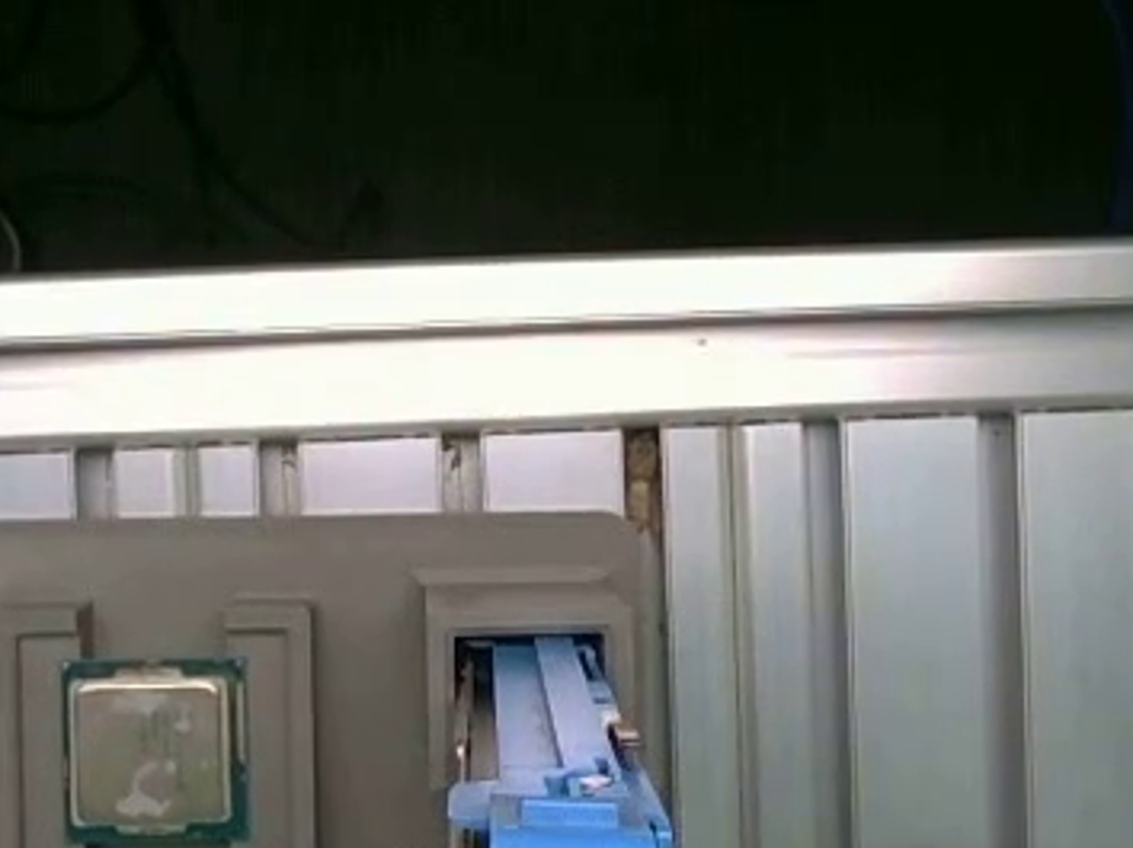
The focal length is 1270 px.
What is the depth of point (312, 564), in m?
0.272
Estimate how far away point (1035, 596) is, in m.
0.286
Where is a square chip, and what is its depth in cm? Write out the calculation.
Position in the image: (155, 728)
Opposite edges: (155, 664), (155, 840)
Apparent size = 840 - 664 = 176 px
True size ≈ 3.6 cm
Distance from the camera = focal length · true size / apparent size = 1270 · 3.6 / 176 = 26.0 cm
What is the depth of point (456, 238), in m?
1.117
